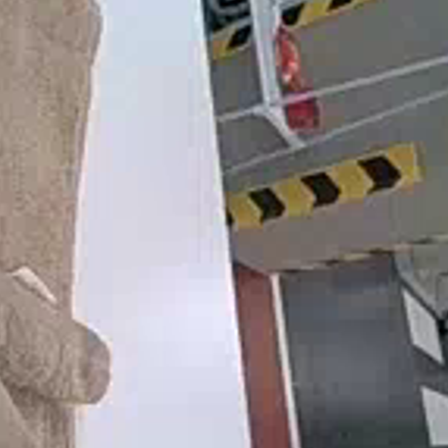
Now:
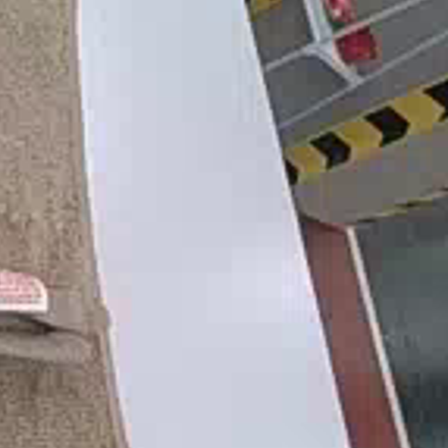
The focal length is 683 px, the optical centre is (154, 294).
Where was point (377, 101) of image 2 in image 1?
[315, 165]
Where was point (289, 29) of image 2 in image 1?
[242, 84]
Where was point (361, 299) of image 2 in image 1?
[277, 344]
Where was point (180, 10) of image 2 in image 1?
[163, 147]
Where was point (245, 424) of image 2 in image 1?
out of view
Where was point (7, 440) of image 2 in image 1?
out of view
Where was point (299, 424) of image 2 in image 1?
out of view
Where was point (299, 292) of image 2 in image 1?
[236, 409]
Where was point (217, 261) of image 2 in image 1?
[173, 389]
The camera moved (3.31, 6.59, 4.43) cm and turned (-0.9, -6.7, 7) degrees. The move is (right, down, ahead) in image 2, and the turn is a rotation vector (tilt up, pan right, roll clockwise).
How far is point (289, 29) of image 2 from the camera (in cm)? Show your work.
In image 1: (242, 84)
Lens distortion: small
Corrected for the turn = (242, 84) rotated by (0.9, 6.7, -7) degrees = (297, 53)
Parallax in y = 53 - 29 = 24 px
Pixels from centre = 53 - 294 = -241 px
Depth = (focal length * move down - pixels from centre * move ahead) / parallax = (683 * 6.59 - (-241) * 4.43) / 24 = (4500.97 - (-1067.63)) / 24 = 5568.6 / 24 = 232.0 cm
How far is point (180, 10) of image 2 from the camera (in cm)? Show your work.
In image 1: (163, 147)
Lens distortion: small
Corrected for the turn = (163, 147) rotated by (0.9, 6.7, -7) degrees = (224, 130)
Parallax in y = 130 - 10 = 120 px
Pixels from centre = 130 - 294 = -164 px
Depth = (focal length * move down - pixels from centre * move ahead) / parallax = (683 * 6.59 - (-164) * 4.43) / 120 = (4500.97 - (-726.52)) / 120 = 5227.49 / 120 = 43.6 cm
